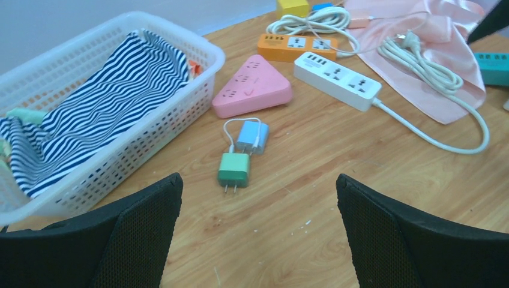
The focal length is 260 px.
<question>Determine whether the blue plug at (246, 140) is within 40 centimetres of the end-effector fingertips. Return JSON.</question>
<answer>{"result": true}</answer>
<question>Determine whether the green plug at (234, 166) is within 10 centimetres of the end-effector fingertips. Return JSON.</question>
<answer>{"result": false}</answer>
